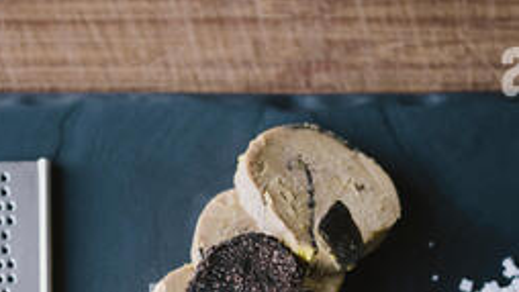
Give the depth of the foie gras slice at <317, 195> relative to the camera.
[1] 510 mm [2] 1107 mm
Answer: [1] 510 mm
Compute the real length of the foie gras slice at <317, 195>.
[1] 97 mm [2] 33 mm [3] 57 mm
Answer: [3] 57 mm
